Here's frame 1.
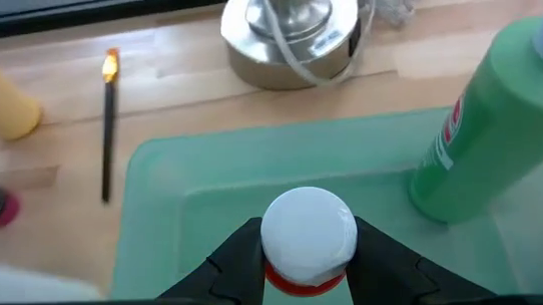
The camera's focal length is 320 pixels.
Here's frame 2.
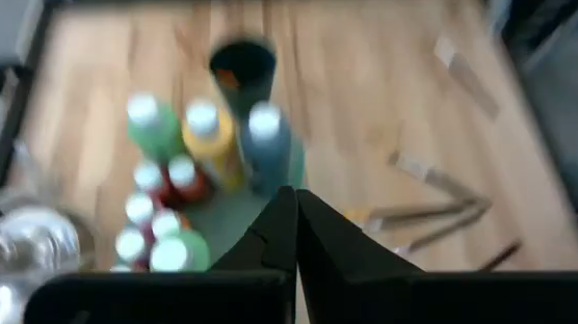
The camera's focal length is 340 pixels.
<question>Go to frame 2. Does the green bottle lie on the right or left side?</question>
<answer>left</answer>
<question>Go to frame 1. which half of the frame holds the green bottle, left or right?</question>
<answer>right</answer>
